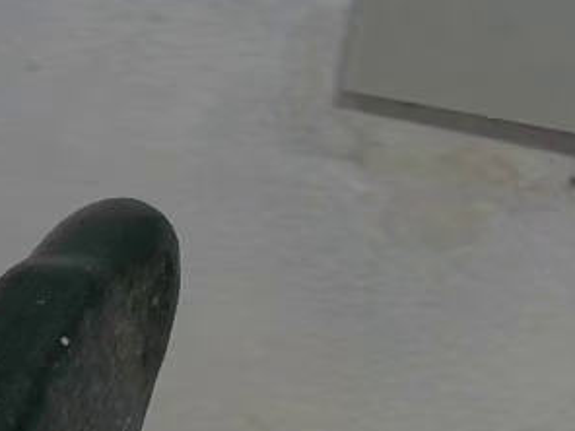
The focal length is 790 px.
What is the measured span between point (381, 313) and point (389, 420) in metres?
0.05

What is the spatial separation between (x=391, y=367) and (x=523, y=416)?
59mm

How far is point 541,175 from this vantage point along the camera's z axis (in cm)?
28.0

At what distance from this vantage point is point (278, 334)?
32.0 cm

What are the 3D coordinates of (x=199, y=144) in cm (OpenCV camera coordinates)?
(-3.2, -2.6, 29.5)

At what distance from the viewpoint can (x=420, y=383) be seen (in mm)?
320

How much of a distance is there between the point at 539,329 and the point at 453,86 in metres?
0.10

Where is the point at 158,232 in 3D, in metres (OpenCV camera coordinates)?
(-0.015, 0.002, 0.097)

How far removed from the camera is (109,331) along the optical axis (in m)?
0.08

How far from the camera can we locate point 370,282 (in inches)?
12.03

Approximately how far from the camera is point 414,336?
31.2cm

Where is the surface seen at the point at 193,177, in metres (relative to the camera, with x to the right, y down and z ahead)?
(-0.034, -0.014, 0.300)

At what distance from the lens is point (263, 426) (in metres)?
0.34

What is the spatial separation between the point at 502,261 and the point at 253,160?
0.10 metres

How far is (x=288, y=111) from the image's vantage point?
28.5 centimetres

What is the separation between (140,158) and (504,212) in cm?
13.8

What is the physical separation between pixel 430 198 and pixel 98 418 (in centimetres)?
22.4

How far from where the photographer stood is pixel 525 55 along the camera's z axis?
0.862 feet
